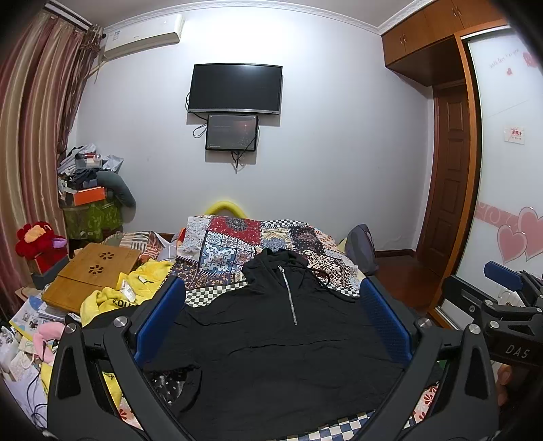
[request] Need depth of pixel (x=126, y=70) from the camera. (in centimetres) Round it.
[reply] 118cm
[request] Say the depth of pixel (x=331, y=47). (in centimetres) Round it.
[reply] 135cm
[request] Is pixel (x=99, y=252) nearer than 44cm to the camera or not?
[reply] No
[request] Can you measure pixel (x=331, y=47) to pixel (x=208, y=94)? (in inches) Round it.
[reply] 46in
